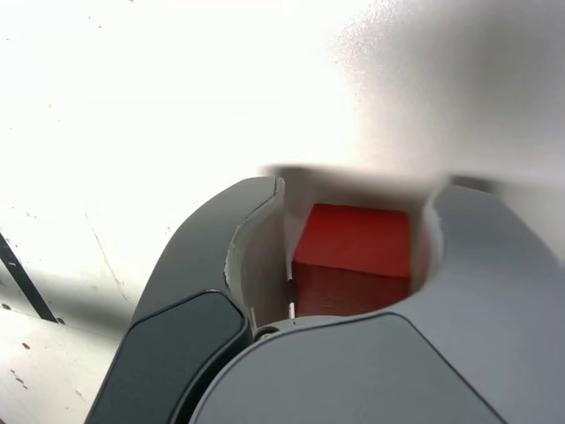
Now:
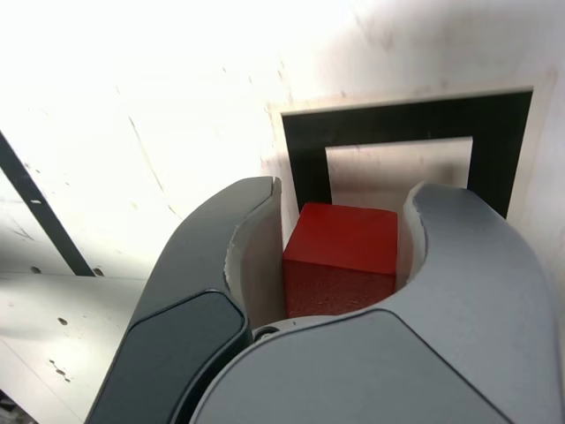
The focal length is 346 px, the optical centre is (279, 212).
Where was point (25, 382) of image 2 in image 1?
out of view
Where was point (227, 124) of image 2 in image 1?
hidden
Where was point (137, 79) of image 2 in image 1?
[100, 211]
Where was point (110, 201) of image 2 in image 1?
[74, 278]
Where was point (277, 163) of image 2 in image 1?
hidden
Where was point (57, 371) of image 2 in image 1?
[18, 380]
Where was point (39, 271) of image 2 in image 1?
[9, 308]
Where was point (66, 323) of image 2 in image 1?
[29, 348]
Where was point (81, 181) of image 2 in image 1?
[51, 260]
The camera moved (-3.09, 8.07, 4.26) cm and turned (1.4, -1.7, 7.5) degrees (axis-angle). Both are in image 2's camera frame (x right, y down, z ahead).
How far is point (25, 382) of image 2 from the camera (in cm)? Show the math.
Same point in image 1: out of view, so can't triangulate
Depth ≈ 43.4 cm
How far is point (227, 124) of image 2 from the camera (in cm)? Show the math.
Same point in image 1: hidden, so can't triangulate
Depth ≈ 16.3 cm
